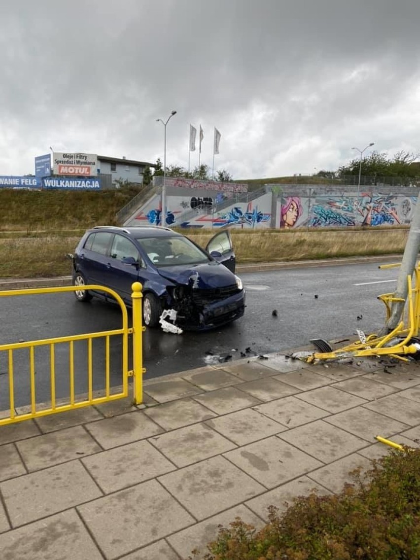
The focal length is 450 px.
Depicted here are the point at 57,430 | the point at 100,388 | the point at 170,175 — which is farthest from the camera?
the point at 170,175

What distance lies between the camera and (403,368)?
5.59 m

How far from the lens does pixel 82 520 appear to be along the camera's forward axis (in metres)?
2.72

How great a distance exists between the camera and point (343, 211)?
52250 mm

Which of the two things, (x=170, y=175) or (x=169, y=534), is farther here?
(x=170, y=175)

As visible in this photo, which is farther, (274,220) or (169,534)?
(274,220)

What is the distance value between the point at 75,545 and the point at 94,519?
0.23m

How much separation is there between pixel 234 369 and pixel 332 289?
7.09m

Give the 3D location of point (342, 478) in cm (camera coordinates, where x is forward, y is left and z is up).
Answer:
(321, -95, -142)

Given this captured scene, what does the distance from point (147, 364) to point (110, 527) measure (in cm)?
325

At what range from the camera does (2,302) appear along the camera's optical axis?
921 cm

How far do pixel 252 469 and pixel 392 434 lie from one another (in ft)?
4.49

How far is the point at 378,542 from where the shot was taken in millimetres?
2084

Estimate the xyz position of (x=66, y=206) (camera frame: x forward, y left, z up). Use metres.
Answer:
(44.62, 14.22, 7.27)

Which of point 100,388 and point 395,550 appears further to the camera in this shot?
point 100,388

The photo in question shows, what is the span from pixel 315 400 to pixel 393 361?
1.78 metres

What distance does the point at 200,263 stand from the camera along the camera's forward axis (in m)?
8.09

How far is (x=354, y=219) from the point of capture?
53.1 meters

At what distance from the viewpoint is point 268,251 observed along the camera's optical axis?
63.4ft

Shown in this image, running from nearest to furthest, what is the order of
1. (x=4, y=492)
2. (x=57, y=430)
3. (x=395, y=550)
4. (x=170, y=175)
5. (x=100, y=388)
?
(x=395, y=550) < (x=4, y=492) < (x=57, y=430) < (x=100, y=388) < (x=170, y=175)

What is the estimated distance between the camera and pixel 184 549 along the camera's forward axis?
2.49 meters

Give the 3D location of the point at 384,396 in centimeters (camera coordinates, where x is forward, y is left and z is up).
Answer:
(470, -183, -122)

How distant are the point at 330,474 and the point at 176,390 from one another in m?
1.96
